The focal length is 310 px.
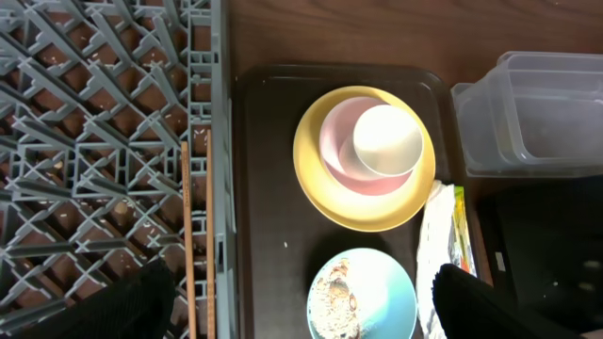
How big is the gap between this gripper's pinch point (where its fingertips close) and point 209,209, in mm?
255

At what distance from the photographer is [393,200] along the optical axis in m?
0.382

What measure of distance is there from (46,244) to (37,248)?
17 mm

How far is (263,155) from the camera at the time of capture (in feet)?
1.223

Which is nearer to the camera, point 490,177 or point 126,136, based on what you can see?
point 126,136

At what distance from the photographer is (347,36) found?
43.7cm

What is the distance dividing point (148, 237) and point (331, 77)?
11.65 inches

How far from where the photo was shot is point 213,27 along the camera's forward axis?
29.3cm

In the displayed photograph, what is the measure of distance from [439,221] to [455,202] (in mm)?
35

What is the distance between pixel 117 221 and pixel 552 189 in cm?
54.5

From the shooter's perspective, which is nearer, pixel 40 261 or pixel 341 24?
pixel 40 261

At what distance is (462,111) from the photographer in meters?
0.421

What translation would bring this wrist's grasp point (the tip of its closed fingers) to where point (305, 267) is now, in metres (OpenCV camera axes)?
(0.003, 0.080, 0.260)

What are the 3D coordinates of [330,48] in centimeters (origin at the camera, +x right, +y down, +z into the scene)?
(3.6, -17.0, 42.8)

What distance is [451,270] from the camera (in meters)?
0.088

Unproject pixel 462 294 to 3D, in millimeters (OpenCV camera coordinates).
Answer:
(42, 33, 80)

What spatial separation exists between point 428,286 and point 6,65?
1.765ft

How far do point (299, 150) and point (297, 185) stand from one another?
4.4cm

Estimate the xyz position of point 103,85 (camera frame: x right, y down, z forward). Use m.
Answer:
(-0.220, -0.093, 0.332)

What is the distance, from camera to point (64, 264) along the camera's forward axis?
31.2 centimetres

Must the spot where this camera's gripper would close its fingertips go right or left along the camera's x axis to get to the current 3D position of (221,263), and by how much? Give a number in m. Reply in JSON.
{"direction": "left", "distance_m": 0.069}

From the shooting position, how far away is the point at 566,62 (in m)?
0.383

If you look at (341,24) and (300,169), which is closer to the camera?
(300,169)

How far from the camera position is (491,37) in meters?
0.486

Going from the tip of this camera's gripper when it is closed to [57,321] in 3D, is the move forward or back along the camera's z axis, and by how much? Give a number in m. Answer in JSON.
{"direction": "back", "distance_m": 0.037}
